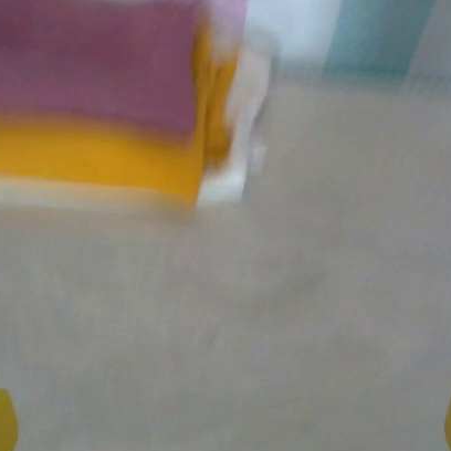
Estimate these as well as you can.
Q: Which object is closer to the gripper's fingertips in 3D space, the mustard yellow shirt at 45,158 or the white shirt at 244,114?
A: the mustard yellow shirt
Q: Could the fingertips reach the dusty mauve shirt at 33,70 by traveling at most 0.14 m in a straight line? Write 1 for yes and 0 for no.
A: 0
